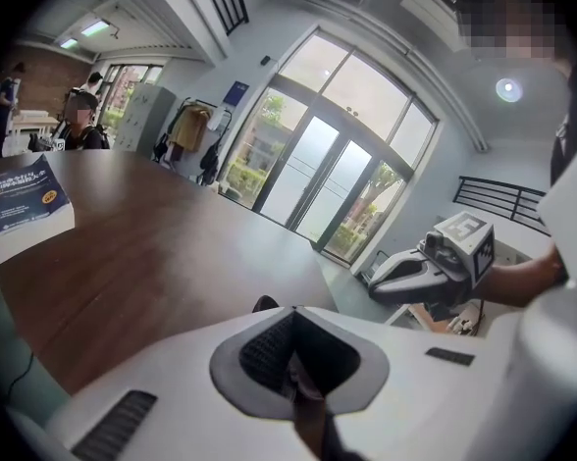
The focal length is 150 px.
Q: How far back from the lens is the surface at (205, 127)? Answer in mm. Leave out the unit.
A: 2082
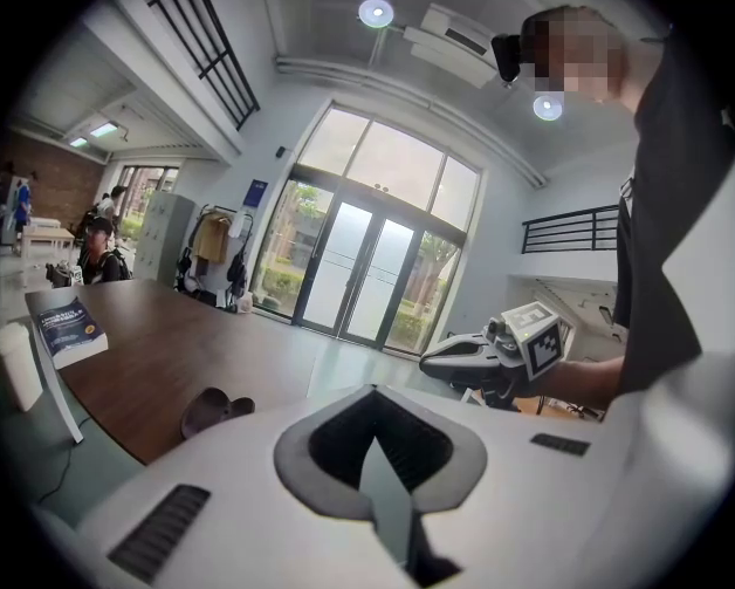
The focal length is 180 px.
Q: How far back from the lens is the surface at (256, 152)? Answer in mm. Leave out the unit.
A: 2284
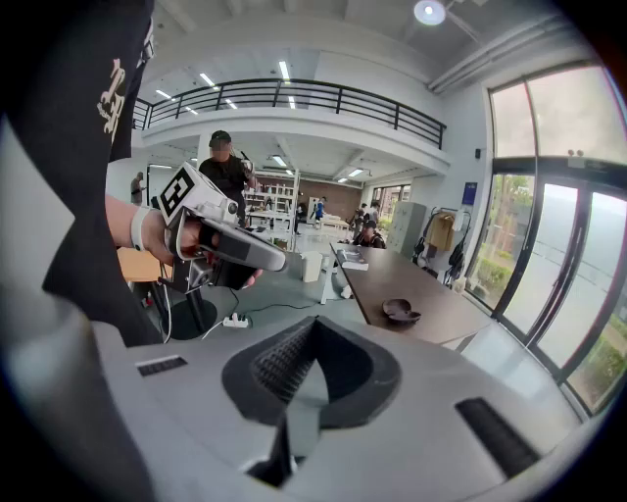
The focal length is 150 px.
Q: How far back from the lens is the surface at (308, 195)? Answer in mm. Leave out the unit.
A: 5665
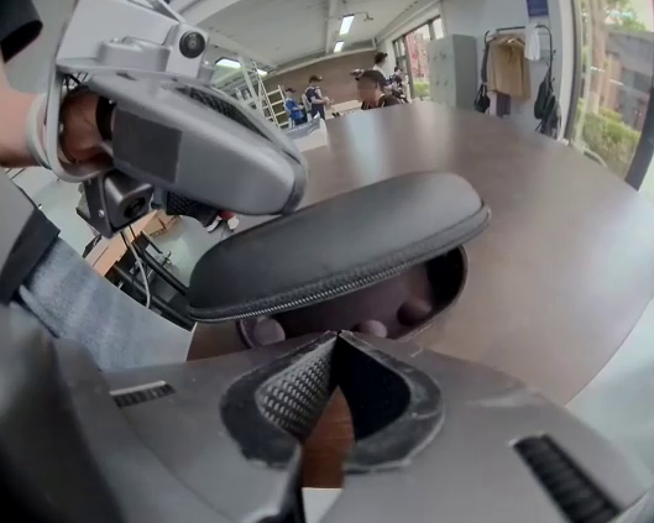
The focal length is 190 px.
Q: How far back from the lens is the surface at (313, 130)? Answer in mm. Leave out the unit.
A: 459
